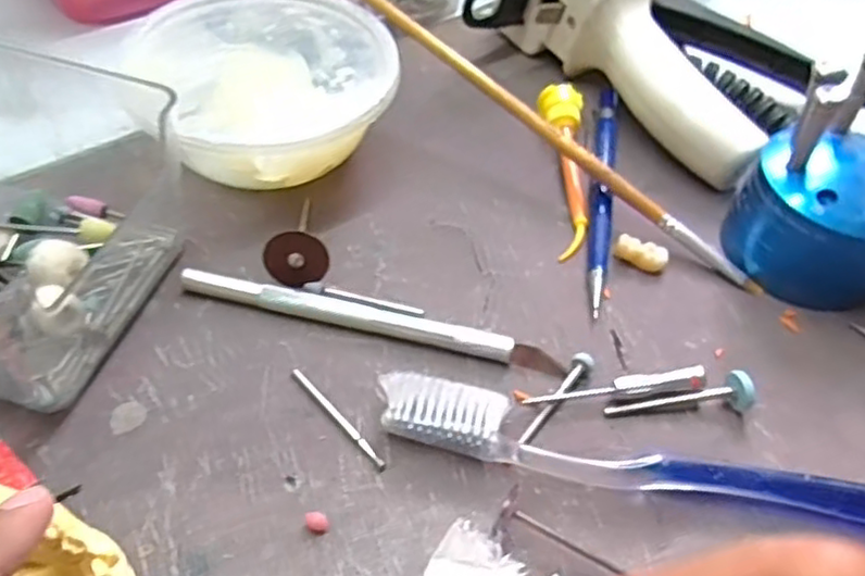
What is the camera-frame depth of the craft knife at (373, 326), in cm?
24.1
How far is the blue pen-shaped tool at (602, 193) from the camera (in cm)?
28.4
